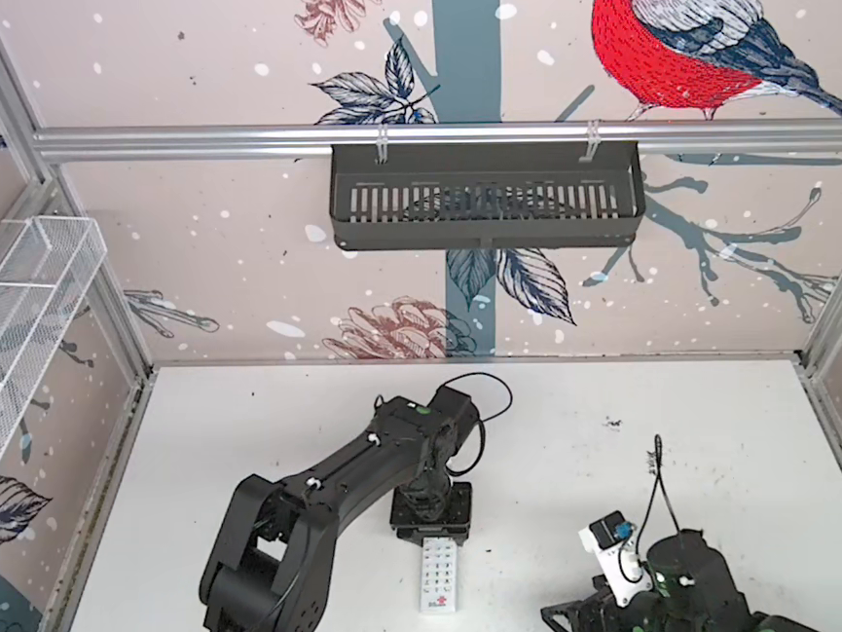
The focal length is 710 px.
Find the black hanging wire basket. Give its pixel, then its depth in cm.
(379, 201), 97.3 cm
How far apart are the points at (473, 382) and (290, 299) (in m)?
0.464
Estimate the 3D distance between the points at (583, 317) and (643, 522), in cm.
58.3
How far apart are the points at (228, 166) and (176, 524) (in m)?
0.532
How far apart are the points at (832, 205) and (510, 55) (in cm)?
53.4
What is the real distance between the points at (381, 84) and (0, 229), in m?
0.529
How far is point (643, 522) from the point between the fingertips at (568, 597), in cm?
15.7
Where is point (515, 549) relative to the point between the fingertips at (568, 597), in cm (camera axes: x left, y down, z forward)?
4.6, -2.7, 16.5
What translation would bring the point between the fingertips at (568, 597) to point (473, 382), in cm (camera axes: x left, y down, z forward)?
11.1, -25.8, 5.2
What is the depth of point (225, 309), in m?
1.233
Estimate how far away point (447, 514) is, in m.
0.885
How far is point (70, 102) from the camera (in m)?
0.952
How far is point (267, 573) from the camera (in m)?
0.588
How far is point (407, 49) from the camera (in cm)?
91.0
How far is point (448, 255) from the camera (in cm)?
115.1
